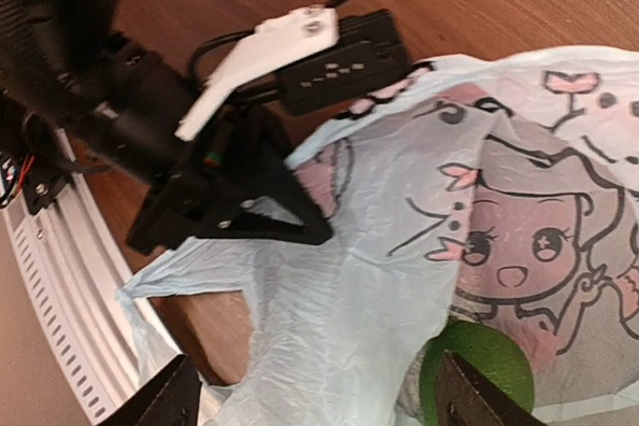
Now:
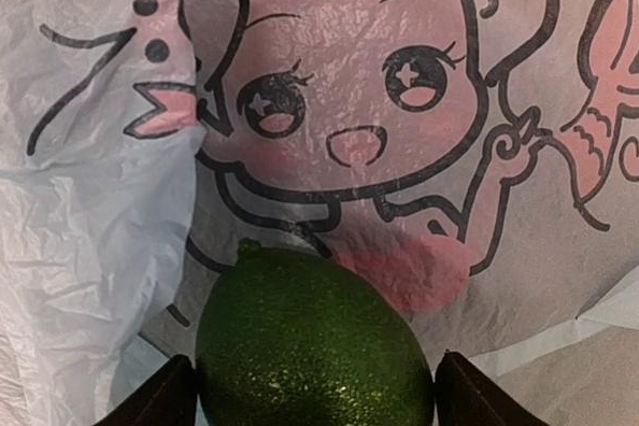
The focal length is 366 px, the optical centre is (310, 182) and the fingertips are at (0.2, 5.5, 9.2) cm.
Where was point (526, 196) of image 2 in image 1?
[593, 313]
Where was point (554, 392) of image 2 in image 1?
out of view
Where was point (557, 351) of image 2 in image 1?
[600, 413]
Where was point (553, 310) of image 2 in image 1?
[601, 385]
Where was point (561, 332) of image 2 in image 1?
[604, 401]
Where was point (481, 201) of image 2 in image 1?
[569, 313]
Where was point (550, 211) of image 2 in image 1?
[606, 323]
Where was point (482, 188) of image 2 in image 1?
[570, 306]
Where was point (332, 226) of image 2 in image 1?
[491, 317]
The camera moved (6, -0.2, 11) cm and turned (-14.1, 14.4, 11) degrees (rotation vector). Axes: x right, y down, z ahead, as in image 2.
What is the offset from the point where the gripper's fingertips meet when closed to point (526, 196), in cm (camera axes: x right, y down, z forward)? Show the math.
Match in image 1: (593, 313)
Lens distortion: too large to triangulate
Depth by eye ≈ 12.3 cm
Right of the camera ≈ 8.2 cm
Down from the camera ≈ 0.5 cm
Offset = (right, down, depth) − fingertips = (8.2, 0.5, 12.3) − (0.2, 5.5, 9.2) = (8.0, -5.0, 3.1) cm
Between the fingers? no
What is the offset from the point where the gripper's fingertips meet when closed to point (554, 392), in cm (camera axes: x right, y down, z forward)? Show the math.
Match in image 1: out of view, so can't triangulate
Depth by eye ≈ 12.4 cm
Right of the camera ≈ 11.3 cm
Down from the camera ≈ 9.7 cm
Offset = (right, down, depth) − fingertips = (11.3, 9.7, 12.4) − (0.2, 5.5, 9.2) = (11.1, 4.2, 3.2) cm
Between the fingers? no
